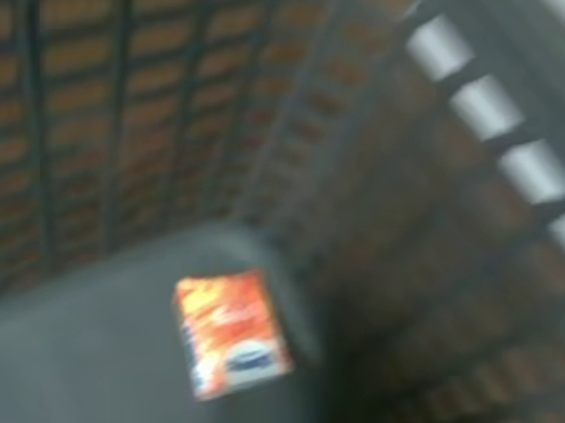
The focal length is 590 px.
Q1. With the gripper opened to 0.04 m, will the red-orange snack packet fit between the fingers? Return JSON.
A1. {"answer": false}

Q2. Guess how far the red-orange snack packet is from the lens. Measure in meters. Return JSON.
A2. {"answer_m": 0.363}

